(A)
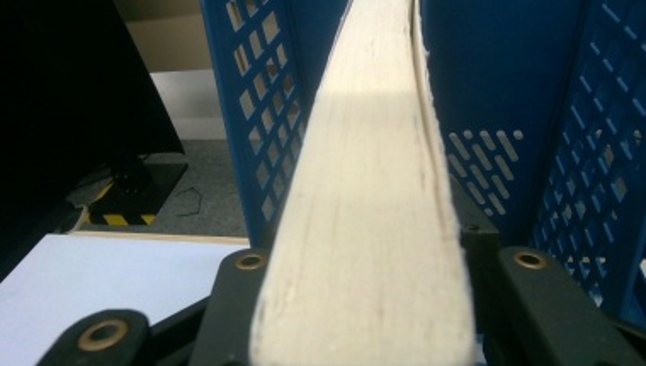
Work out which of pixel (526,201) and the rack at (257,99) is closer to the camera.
rack at (257,99)
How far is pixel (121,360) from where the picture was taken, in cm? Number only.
5.8
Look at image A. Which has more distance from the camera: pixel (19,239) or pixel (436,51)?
pixel (19,239)
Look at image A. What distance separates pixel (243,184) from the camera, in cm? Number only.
18.0
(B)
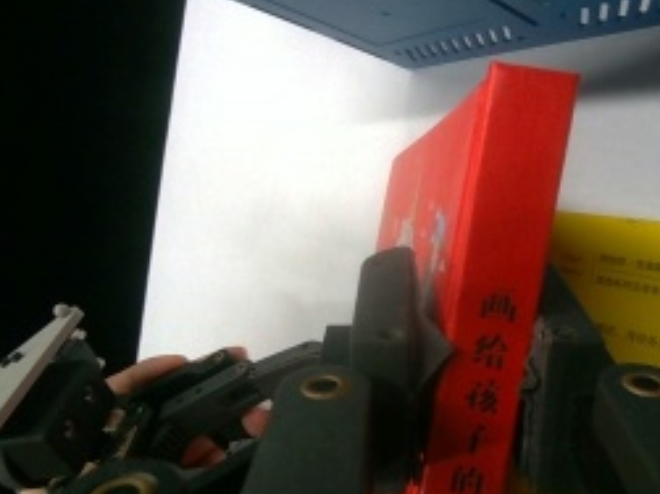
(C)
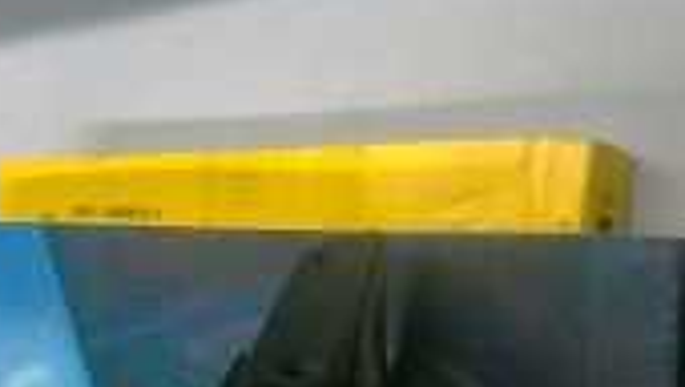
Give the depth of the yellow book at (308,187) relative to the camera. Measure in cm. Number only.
14.9
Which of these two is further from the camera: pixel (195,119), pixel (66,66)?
pixel (66,66)
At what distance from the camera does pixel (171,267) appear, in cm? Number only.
12.8
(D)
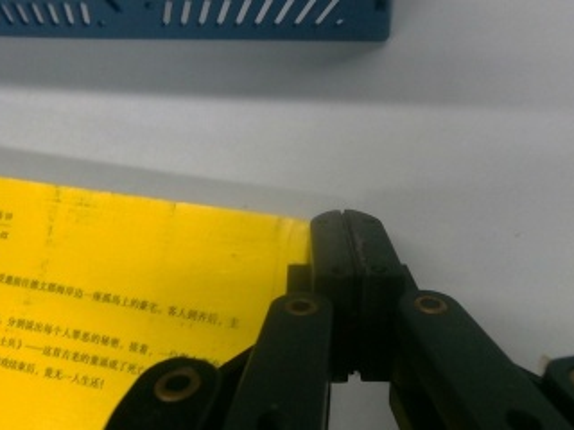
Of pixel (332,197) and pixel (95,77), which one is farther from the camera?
pixel (95,77)
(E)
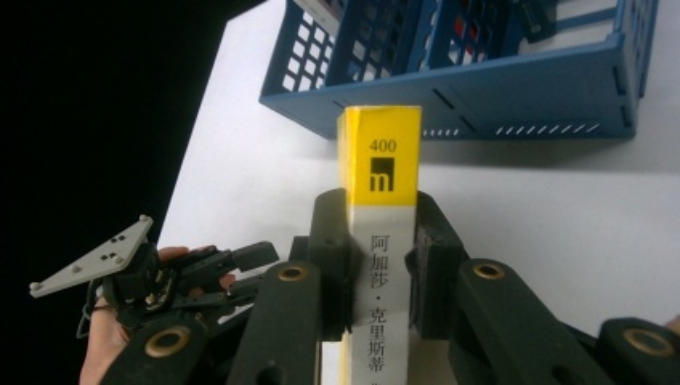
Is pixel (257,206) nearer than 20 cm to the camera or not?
no
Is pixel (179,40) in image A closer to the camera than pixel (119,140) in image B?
no
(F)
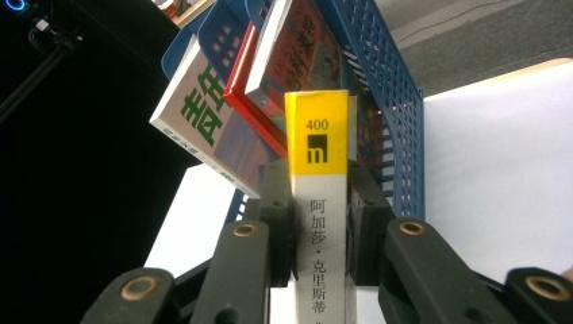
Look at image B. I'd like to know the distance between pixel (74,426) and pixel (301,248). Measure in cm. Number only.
13.8
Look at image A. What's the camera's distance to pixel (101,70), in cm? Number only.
125.9
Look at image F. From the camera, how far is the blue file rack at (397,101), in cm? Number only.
33.9
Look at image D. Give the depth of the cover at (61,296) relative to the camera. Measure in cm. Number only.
11.2
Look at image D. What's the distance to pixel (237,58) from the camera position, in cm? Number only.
13.3
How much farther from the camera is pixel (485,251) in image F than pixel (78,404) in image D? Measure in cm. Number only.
18.4
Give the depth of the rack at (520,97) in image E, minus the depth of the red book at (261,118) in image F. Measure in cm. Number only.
-8.5
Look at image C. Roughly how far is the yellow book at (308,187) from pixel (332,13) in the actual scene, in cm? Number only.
4.4
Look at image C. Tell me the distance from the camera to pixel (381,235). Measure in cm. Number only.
9.8
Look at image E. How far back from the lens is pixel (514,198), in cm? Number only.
22.6
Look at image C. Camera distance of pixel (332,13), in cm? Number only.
17.6
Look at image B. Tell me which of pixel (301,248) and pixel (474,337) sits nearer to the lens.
pixel (474,337)
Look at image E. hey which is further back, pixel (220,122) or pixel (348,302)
pixel (220,122)
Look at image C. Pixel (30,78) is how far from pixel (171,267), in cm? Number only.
14.2
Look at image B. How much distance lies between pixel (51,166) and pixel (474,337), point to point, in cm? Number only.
123.4
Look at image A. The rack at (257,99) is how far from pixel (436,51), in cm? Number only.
10.9
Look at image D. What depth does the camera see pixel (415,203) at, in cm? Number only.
11.1
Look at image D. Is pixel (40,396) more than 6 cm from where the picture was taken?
yes
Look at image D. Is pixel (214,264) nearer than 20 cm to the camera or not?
yes
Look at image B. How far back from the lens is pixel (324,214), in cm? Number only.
30.6
